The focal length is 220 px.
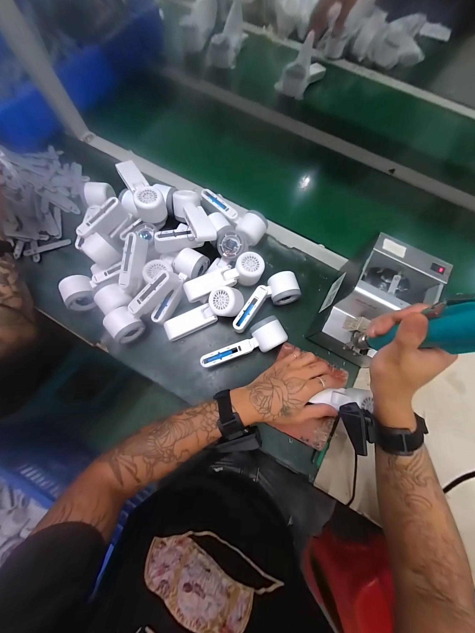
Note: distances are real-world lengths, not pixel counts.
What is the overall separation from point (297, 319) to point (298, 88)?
0.69 metres

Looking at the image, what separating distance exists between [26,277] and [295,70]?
2.798ft

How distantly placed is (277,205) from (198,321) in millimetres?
527

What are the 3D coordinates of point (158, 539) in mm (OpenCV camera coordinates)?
(-98, 280, 275)

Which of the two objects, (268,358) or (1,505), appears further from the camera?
(1,505)

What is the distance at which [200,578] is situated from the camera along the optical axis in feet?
0.76

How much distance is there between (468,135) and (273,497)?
45.63 inches

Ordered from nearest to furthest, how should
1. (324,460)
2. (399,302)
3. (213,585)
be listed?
(213,585) → (399,302) → (324,460)

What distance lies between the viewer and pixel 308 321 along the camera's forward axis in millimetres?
460

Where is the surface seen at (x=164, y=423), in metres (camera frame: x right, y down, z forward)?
(-0.113, 0.165, 0.339)

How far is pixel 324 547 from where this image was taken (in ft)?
2.21

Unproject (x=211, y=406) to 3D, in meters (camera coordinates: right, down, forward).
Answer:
(-0.041, 0.142, 0.343)

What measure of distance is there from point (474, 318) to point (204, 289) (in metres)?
0.37

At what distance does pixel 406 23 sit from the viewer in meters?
0.67

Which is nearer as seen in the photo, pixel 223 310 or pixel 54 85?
pixel 223 310

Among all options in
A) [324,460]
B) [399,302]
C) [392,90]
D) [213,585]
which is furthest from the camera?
[392,90]

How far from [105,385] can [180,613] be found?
0.76 metres

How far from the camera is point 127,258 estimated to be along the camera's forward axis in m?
0.40

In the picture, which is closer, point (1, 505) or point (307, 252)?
point (307, 252)

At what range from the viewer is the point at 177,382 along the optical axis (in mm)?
428

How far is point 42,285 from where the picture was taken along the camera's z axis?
435 mm

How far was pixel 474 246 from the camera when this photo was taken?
641mm

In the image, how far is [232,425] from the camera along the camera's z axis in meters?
0.33
